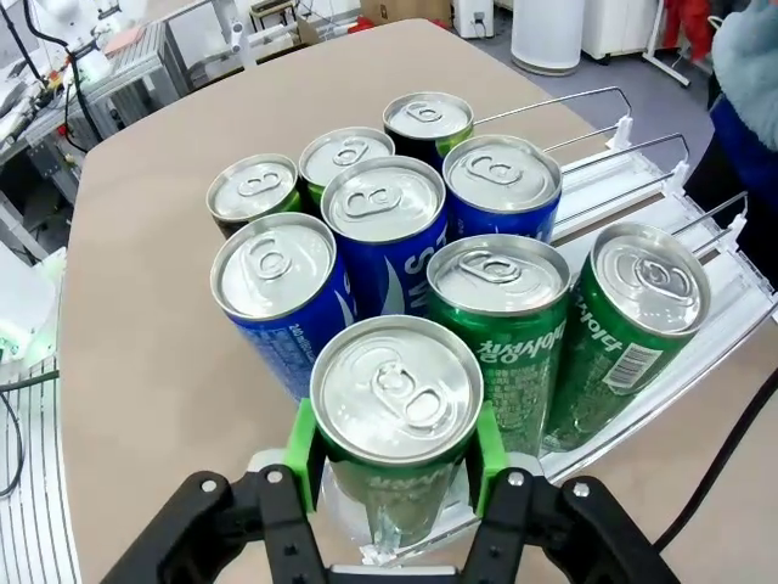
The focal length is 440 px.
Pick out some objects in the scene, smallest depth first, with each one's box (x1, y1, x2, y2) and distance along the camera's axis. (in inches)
blue soda can: [210, 213, 356, 401]; 6.3 in
blue soda can: [321, 157, 447, 318]; 6.8 in
blue soda can: [442, 135, 562, 242]; 7.0 in
white can rack: [360, 88, 778, 567]; 13.9 in
cardboard box: [297, 17, 322, 46]; 63.7 in
white cylindrical bin: [512, 0, 586, 75]; 71.0 in

